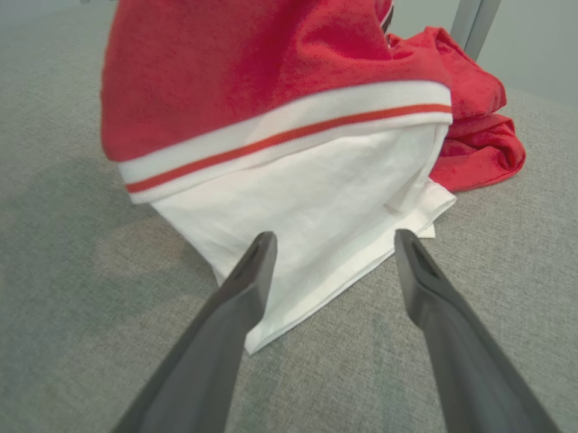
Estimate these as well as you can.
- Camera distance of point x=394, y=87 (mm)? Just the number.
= 103
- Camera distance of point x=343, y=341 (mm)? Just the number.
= 129
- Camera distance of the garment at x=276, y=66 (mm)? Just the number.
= 101
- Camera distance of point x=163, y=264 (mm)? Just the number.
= 162
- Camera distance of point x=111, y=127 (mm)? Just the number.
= 98
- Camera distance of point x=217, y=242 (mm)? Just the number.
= 118
